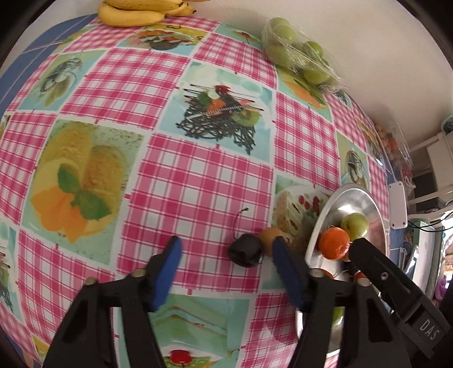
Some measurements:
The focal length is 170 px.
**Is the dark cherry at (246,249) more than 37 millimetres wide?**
No

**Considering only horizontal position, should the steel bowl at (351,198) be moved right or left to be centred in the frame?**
left

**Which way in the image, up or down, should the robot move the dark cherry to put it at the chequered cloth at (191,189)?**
up

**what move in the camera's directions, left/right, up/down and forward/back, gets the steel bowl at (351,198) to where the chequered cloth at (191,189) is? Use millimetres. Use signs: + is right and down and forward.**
-198, -9, -48

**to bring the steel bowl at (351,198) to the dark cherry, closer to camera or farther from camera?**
closer

